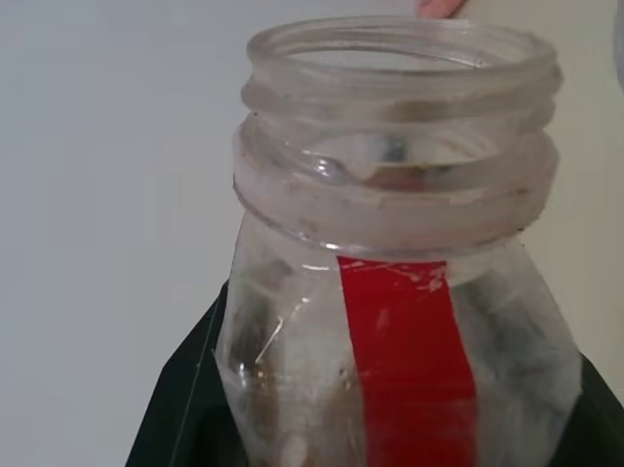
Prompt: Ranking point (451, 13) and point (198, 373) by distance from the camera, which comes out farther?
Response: point (451, 13)

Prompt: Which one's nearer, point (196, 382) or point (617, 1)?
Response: point (196, 382)

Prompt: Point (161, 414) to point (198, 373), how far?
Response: 0.3 inches

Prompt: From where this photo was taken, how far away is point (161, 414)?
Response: 2.4 inches

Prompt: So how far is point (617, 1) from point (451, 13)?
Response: 13.2 inches

